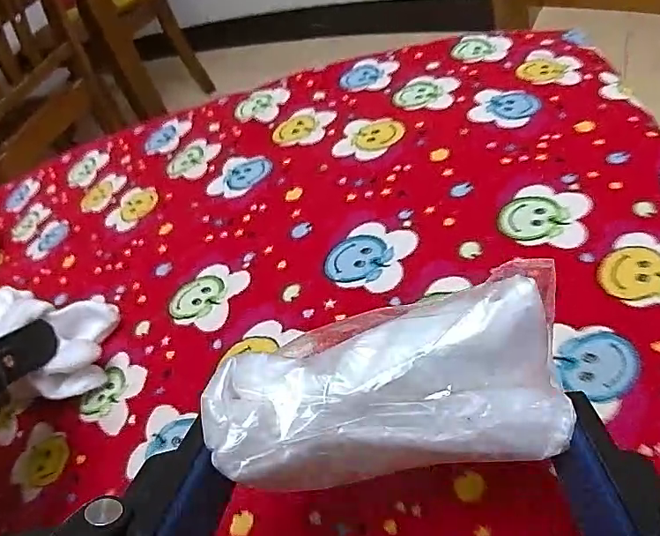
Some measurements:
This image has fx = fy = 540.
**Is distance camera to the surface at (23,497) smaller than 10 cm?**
no

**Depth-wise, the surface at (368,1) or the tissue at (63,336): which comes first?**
the tissue at (63,336)

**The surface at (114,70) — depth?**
128.8 cm

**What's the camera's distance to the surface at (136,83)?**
132.3 cm

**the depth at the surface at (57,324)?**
22.0 cm

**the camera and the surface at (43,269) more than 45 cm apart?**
no

